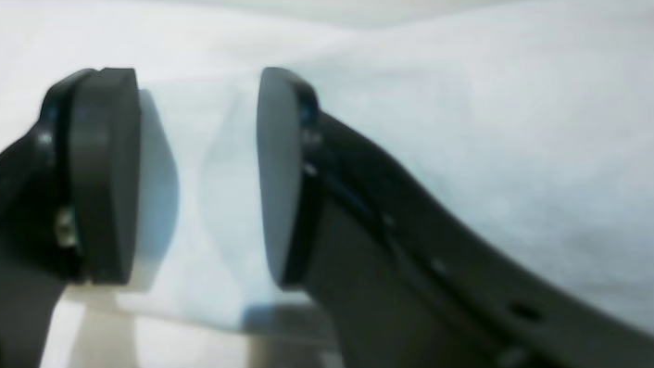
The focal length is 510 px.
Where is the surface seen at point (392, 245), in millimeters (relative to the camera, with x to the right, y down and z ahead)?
(8, 8, 71)

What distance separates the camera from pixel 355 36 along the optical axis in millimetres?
135

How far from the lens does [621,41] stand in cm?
14.0

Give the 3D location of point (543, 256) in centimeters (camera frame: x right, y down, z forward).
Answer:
(4.9, 1.6, 13.4)

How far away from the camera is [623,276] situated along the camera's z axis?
5.29 inches

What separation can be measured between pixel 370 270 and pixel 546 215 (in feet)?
0.237

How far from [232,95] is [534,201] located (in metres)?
0.078

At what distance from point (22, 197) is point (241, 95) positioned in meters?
0.070

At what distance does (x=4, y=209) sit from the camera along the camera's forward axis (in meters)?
0.068

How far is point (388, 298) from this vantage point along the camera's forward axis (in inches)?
2.90

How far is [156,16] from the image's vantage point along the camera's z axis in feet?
0.437

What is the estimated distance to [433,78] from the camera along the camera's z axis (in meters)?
0.135

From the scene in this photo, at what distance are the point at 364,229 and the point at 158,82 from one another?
0.271 ft

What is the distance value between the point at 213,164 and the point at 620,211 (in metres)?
0.097

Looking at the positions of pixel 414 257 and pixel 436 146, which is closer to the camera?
pixel 414 257

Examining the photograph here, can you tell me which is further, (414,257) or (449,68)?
(449,68)

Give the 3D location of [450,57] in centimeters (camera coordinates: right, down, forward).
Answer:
(3.1, -3.3, 13.5)

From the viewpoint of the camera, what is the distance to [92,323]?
0.426ft

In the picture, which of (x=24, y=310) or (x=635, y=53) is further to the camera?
(x=635, y=53)

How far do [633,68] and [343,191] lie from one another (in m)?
0.097

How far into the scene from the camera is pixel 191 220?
13.0 cm
